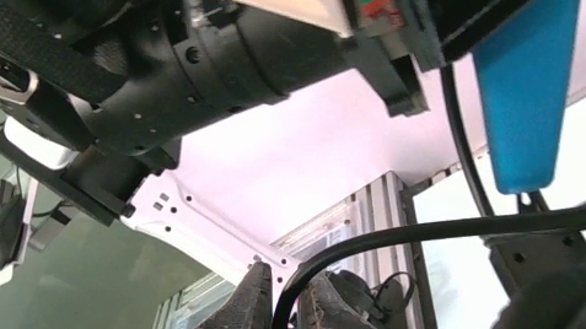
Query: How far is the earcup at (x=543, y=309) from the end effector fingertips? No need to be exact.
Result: 12cm
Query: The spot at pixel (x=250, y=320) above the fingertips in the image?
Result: no
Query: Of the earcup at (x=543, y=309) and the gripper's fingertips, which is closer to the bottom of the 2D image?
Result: the earcup at (x=543, y=309)
